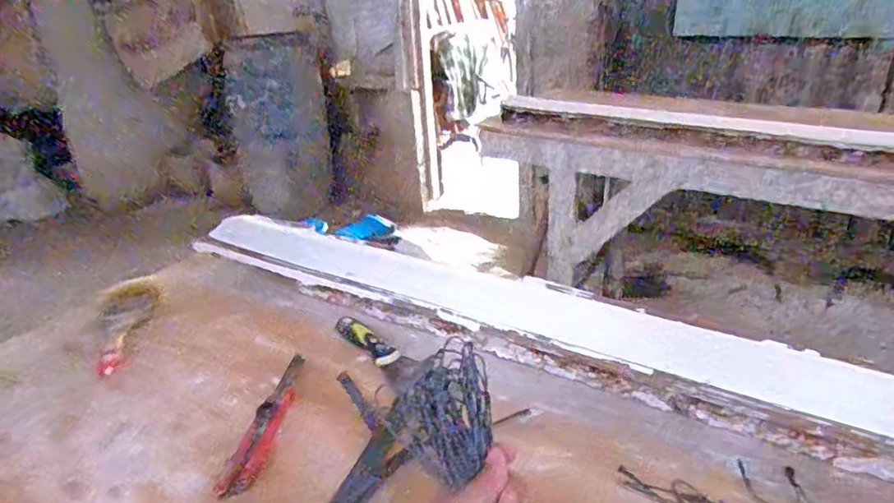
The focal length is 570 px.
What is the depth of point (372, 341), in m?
0.680
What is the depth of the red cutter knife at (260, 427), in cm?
58.2
